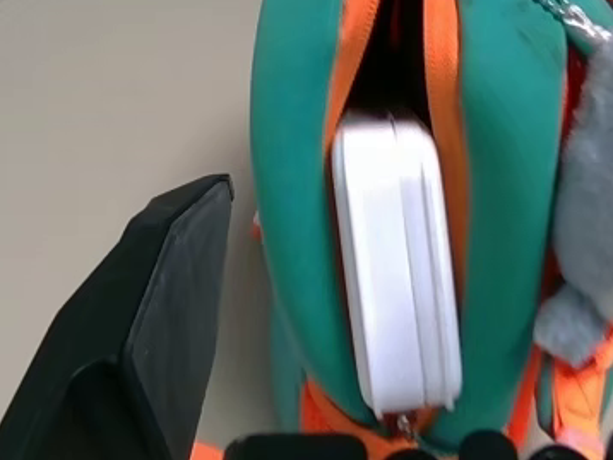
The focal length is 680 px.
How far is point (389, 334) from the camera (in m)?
0.184
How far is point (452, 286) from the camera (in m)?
0.185
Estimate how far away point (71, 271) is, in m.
0.377
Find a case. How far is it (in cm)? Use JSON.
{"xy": [394, 255], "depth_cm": 18.0}
